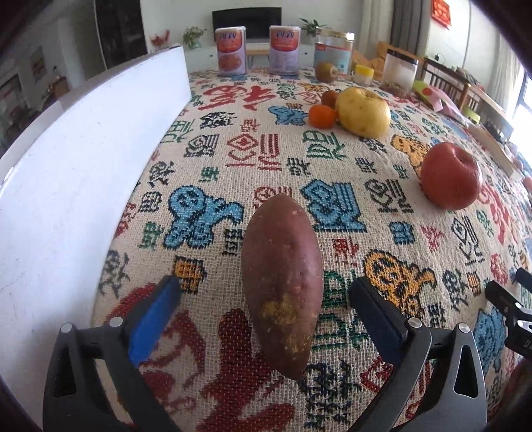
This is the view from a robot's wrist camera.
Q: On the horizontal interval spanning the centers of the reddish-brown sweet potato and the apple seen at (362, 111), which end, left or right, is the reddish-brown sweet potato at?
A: left
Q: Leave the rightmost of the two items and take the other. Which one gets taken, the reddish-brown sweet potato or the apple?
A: the reddish-brown sweet potato
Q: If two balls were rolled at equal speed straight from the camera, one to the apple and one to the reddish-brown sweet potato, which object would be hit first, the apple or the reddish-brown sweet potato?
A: the reddish-brown sweet potato
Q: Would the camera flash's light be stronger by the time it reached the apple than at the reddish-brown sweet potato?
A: no
